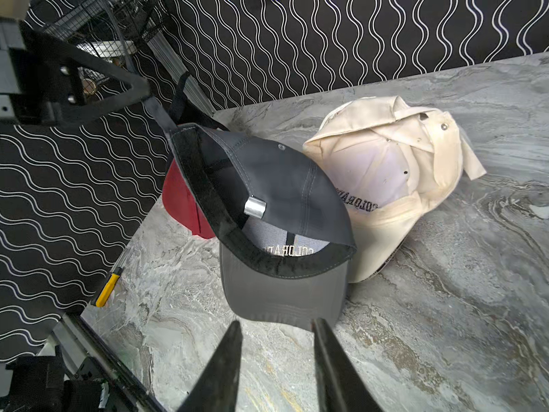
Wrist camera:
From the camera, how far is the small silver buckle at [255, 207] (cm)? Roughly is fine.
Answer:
roughly 23 centimetres
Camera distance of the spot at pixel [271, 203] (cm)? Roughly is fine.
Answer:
roughly 23 centimetres
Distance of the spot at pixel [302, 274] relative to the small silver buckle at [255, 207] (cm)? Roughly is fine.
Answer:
roughly 10 centimetres
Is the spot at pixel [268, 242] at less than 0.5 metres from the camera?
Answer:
yes
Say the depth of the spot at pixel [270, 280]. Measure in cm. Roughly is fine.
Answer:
roughly 29 centimetres
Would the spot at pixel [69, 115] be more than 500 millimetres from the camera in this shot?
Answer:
no
